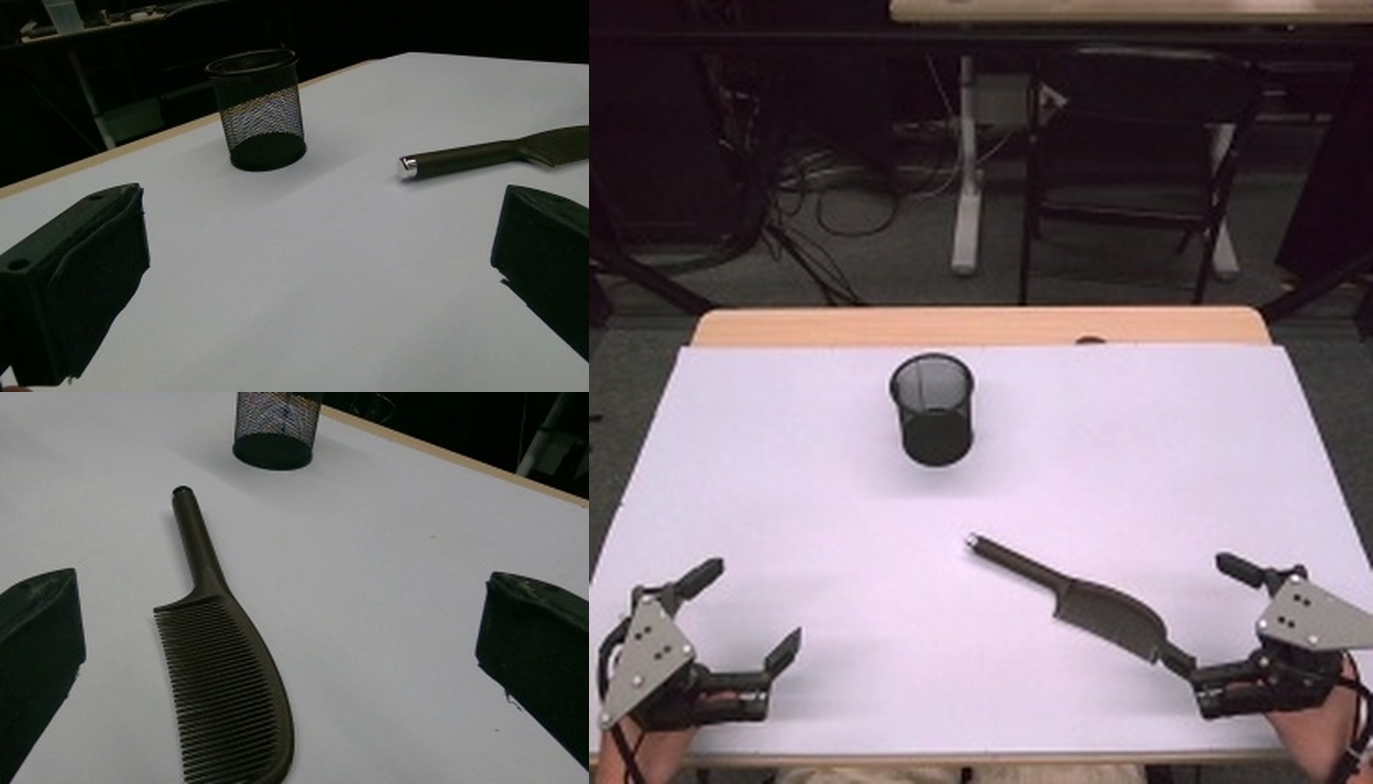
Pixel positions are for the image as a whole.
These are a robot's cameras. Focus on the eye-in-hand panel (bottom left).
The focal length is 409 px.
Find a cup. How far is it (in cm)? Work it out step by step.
Pixel: (280, 405)
Edge pixels: (237, 403), (320, 408)
Size in the image = √((320 - 237)² + (408 - 403)²) = 83 px
Real size ≈ 7.7 cm
Depth = focal length · real size / size in the image = 409 · 7.7 / 83 = 37.9 cm
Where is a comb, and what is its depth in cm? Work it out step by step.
Pixel: (224, 679)
Edge pixels: (163, 646), (256, 630)
Size in the image = √((256 - 163)² + (646 - 630)²) = 94 px
Real size ≈ 4.7 cm
Depth = focal length · real size / size in the image = 409 · 4.7 / 94 = 20.5 cm
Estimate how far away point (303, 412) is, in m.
0.37
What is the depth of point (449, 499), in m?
0.38
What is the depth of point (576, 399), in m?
1.30
